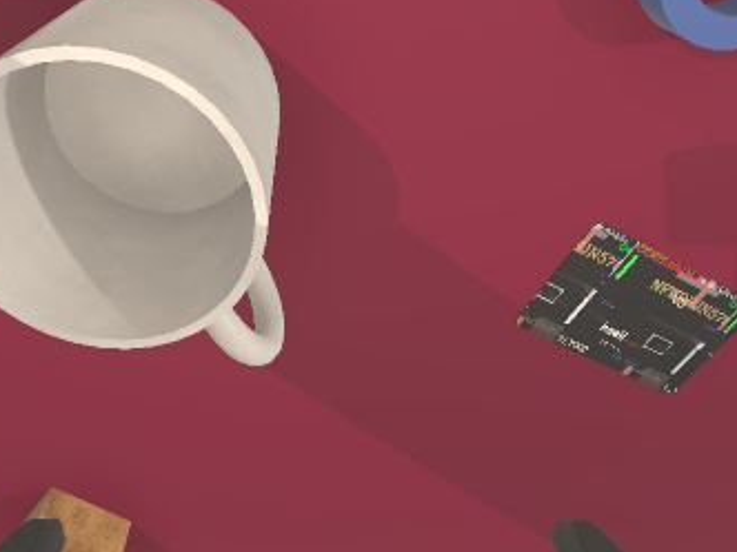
depth difference (the surface at (442, 471) farther than the card at (635, 309)): 45 mm
the card at (635, 309) / the mug at (118, 176) distance: 210 mm
lens-to-surface at (673, 96) distance: 245 mm
the mug at (118, 176)-the surface at (320, 539) closer to camera: the mug at (118, 176)
nearer to lens (the surface at (671, 83) / the surface at (491, 488)): the surface at (671, 83)
